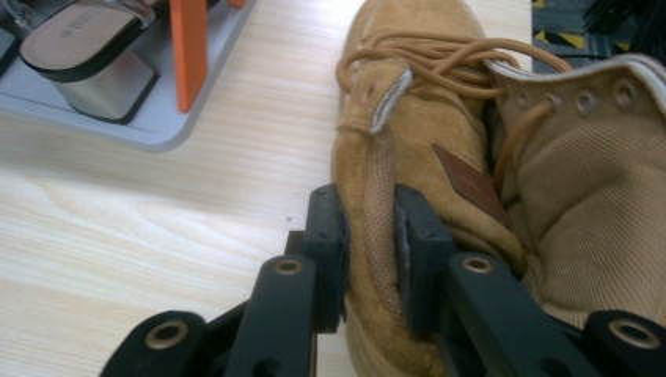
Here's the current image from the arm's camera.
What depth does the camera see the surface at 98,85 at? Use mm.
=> Around 217 millimetres.
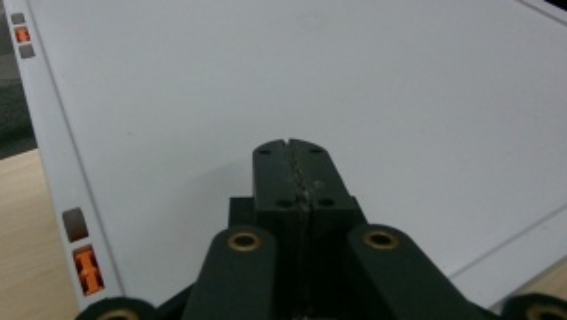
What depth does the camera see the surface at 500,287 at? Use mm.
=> Around 86 millimetres.
